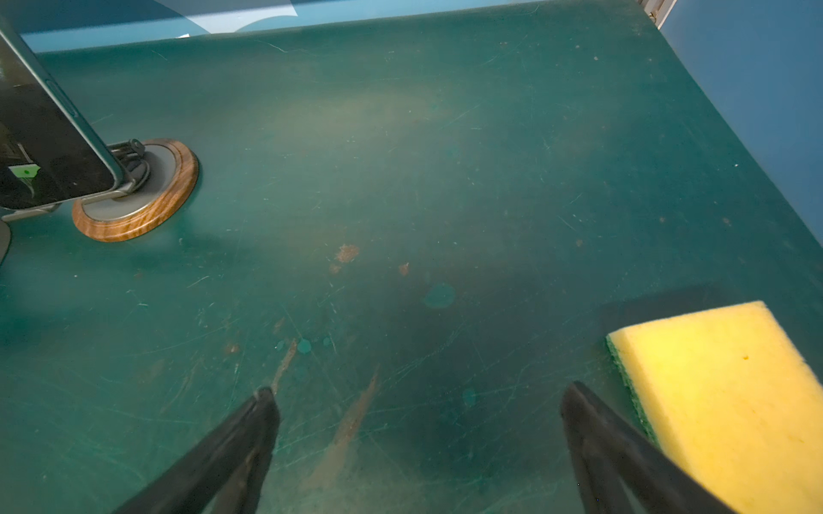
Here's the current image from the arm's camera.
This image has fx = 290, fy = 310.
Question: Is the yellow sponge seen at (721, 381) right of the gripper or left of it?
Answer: Right.

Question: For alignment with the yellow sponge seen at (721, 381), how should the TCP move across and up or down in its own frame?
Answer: Right 14.0 centimetres and down 2.6 centimetres.

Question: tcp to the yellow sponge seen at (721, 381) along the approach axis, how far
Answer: 2.6 centimetres.

